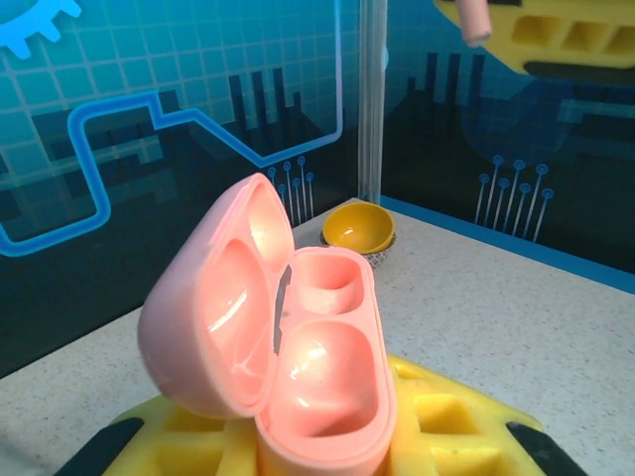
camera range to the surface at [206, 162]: 597 mm
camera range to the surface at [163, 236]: 582 mm
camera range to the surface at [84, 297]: 526 mm
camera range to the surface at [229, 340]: 57 mm
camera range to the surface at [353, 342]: 72 mm
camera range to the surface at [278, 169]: 705 mm
